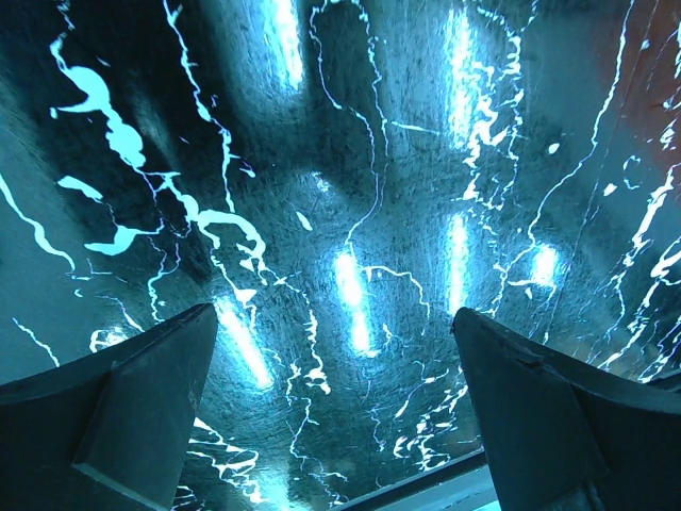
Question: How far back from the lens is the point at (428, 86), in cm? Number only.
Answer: 13.1

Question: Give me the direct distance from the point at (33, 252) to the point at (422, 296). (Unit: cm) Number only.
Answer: 15.2

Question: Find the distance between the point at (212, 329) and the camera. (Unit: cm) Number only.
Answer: 14.6

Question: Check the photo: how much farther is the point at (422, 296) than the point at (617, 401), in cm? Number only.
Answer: 13.0

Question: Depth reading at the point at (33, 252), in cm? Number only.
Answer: 12.7

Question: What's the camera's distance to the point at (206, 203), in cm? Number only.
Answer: 13.4

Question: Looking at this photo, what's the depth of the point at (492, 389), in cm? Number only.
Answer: 11.4

